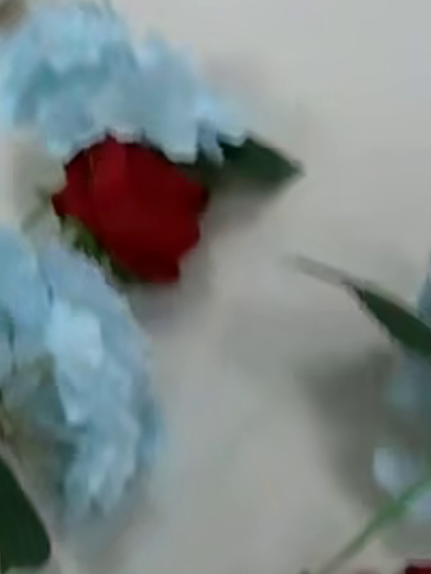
Query: Estimate the camera's range to the surface at column 91, row 146. No need to be exact.
Result: Depth: 0.46 m.
Query: How far is the surface at column 397, row 251 away from the surface at column 82, row 43? No need to be exact.
Result: It comes to 0.20 m.
Query: Going by depth from the camera, is the surface at column 114, row 416 the nearer one relative to the surface at column 397, row 251? (Y/N)
Result: Y
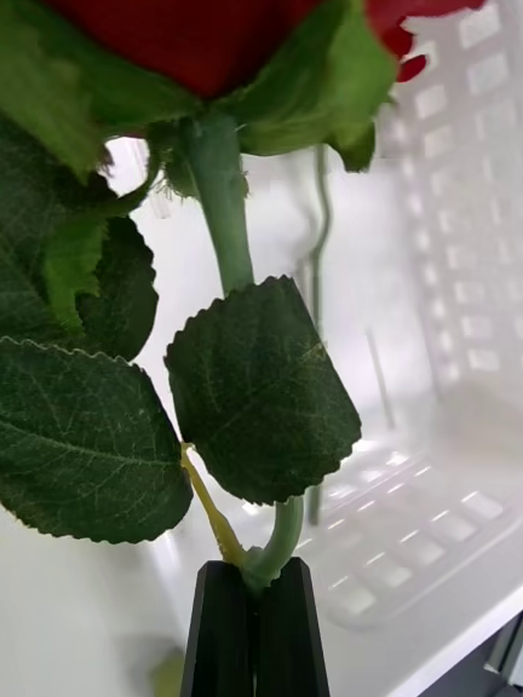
Query: Estimate the camera's range to the surface at column 482, row 278. No need to be exact.
Result: Depth: 0.32 m.
Query: How far is the surface at column 381, row 594 away from the surface at column 482, row 278? No need to be exact.
Result: It comes to 0.20 m.
Query: Going by depth from the camera, is the surface at column 381, row 594 the nearer one relative to the surface at column 361, row 362? (Y/N)
Result: Y
